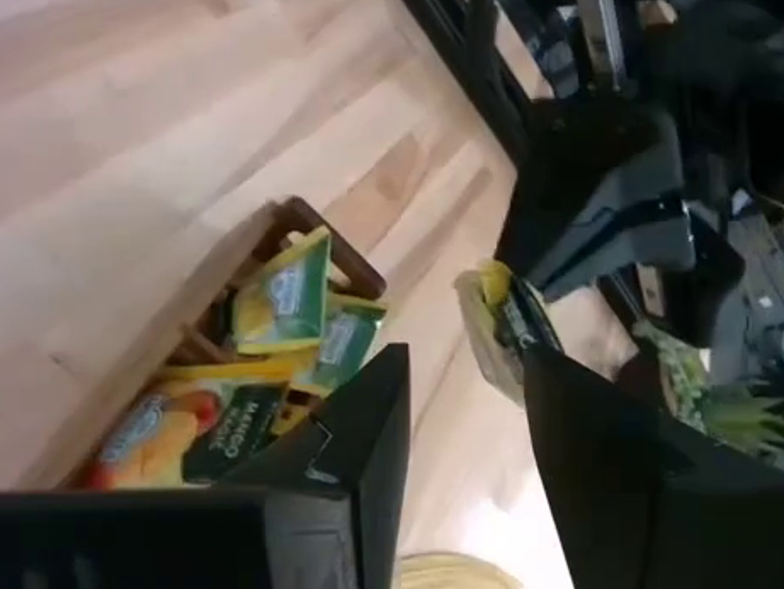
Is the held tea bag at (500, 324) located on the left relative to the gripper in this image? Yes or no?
No
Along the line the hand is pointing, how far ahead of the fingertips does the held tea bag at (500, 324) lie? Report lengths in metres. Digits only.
0.059
